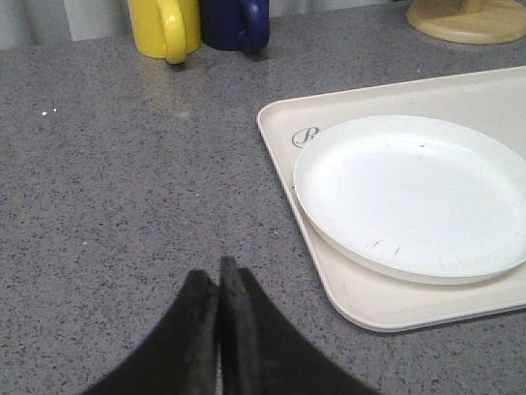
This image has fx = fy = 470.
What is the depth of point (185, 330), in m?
0.087
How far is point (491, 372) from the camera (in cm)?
27.5
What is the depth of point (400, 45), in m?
0.585
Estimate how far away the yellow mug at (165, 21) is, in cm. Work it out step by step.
Physical size: about 8.2 cm
Opposite edges: (132, 24), (199, 20)
Size in the image = sqrt((199 - 132)^2 + (24 - 20)^2) = 67 px
Distance from the camera = focal length * physical size / size in the image = 470 * 8.2 / 67 = 57.5 cm
